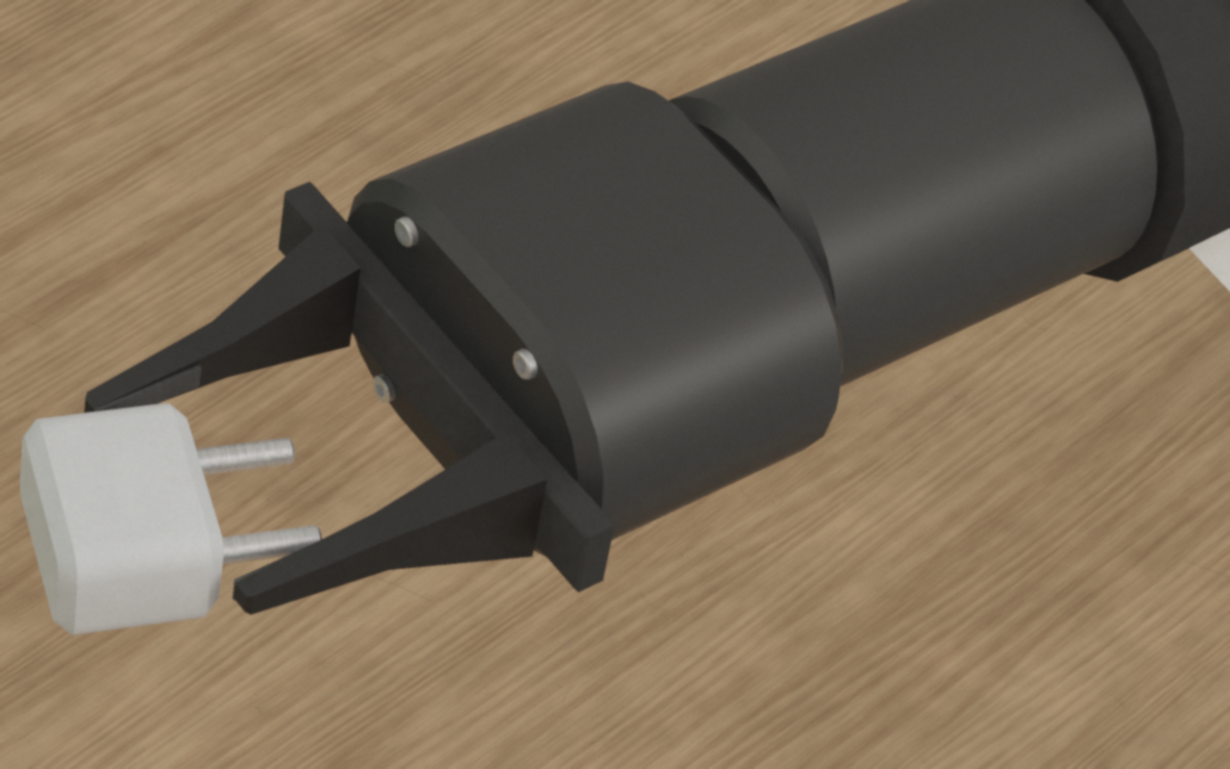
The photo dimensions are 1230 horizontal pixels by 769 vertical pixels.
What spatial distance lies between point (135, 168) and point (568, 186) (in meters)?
1.964

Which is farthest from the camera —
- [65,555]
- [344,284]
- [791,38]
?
[791,38]

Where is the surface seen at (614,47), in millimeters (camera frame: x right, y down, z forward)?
(0, -212, 2760)

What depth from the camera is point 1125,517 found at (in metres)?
2.442

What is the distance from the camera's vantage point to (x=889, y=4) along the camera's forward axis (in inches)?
110.06

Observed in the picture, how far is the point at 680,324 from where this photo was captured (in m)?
0.713

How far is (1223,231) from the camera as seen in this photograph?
79.8cm

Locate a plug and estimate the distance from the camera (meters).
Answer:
(136,516), 0.686 meters

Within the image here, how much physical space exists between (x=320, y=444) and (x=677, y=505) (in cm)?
176.4

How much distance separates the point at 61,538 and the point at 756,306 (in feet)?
0.399

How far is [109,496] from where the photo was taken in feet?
2.258

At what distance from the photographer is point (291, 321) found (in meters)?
0.728

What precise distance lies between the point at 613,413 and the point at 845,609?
169.0cm

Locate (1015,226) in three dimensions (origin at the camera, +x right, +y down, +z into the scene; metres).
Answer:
(0.069, -0.027, 0.756)

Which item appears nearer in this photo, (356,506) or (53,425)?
(53,425)

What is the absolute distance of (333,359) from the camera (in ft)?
8.326

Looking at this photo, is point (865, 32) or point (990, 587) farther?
point (990, 587)

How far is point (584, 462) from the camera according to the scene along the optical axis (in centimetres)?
70.6
